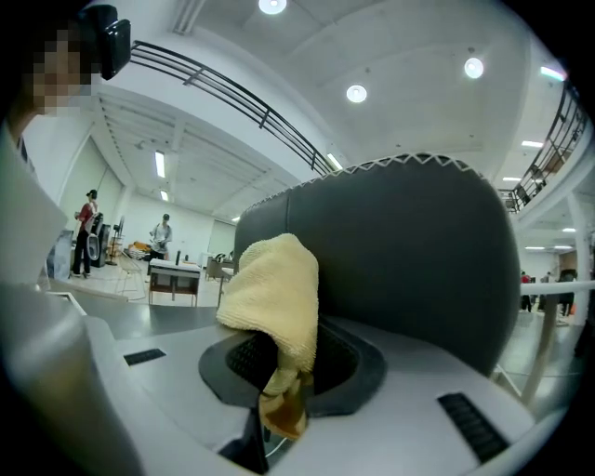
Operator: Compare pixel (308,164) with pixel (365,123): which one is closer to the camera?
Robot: Pixel (308,164)
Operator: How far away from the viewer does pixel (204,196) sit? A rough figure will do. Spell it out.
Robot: Four hundred thirty centimetres
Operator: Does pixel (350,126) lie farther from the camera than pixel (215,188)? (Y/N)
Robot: Y
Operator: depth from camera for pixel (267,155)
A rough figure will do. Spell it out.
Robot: Two hundred fourteen centimetres
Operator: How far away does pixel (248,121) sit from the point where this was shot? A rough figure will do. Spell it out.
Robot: One hundred eighty-four centimetres
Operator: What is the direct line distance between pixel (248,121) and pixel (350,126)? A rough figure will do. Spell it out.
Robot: Four hundred forty-eight centimetres
